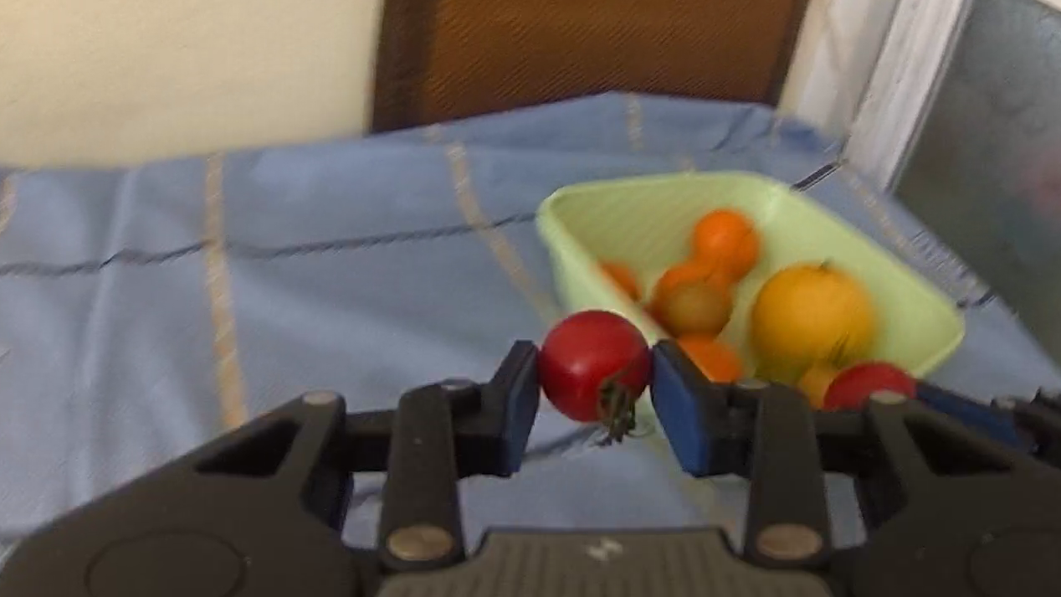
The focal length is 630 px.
<question>Would getting the red tomato at pixel (x=590, y=354) to the large yellow fruit at pixel (x=808, y=316) involve moving it closer to the camera or farther from the camera?</question>
<answer>farther</answer>
<question>Which way must the large yellow fruit at pixel (x=808, y=316) move to reach the red tomato at pixel (x=590, y=354), left or right?</question>
<answer>left</answer>
<question>Is the red tomato at pixel (x=590, y=354) closer to the camera than the pale green basket at pixel (x=637, y=222)? Answer closer if so, farther if not.</question>
<answer>closer</answer>
<question>Would the red tomato at pixel (x=590, y=354) be narrow enough for fingers opened to 1.4 cm?</question>
<answer>No</answer>
<question>Relative to the large yellow fruit at pixel (x=808, y=316), which way is the pale green basket at pixel (x=637, y=222) in the photo: right or left?</question>
<answer>left</answer>
<question>To put the pale green basket at pixel (x=637, y=222) at the red tomato at pixel (x=590, y=354), which way in the frame must it move? Answer with up or down.</question>
<answer>down</answer>
